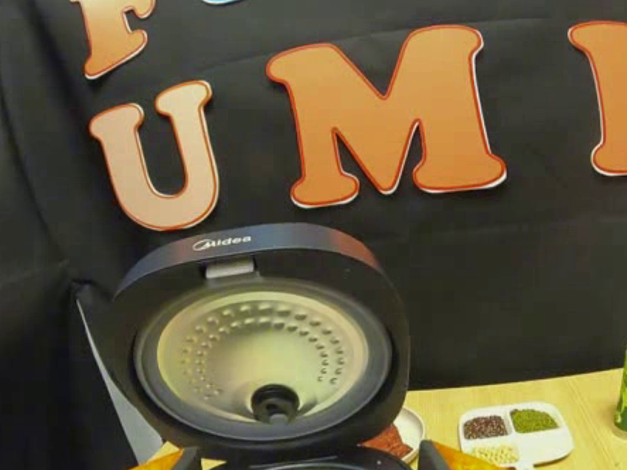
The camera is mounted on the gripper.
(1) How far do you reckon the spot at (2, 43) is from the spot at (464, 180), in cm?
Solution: 119.8 centimetres
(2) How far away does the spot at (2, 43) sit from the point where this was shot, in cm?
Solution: 89.8 centimetres
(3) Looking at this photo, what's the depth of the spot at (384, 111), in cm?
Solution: 68.7 centimetres
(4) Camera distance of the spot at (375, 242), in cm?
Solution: 74.6 centimetres
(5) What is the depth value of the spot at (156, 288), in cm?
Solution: 27.5 centimetres
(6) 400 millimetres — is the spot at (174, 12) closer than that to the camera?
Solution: no
